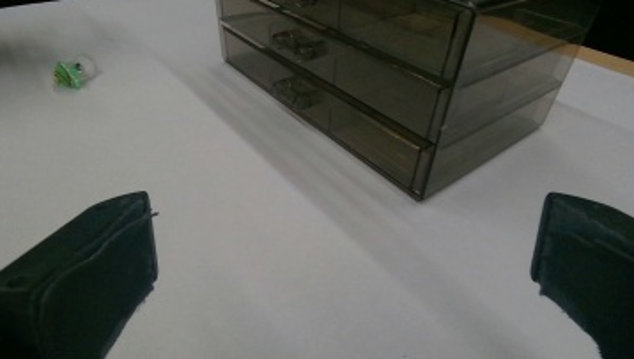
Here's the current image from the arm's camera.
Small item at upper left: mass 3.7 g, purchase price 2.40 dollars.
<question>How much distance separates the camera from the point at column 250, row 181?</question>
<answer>Depth: 225 millimetres.</answer>
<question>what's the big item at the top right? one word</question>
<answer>Drawers</answer>
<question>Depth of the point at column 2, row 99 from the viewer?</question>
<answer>293 millimetres or so.</answer>
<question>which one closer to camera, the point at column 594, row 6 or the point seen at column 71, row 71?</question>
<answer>The point at column 594, row 6 is closer.</answer>
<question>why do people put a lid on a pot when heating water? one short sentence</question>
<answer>A lid traps heat so the water boils faster.</answer>
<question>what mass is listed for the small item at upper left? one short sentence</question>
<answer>Its listed mass is 3.7 g.</answer>
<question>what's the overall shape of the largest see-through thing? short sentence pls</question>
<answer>It's a rectangular block shape.</answer>
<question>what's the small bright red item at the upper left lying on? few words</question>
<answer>It's green, on a white surface.</answer>
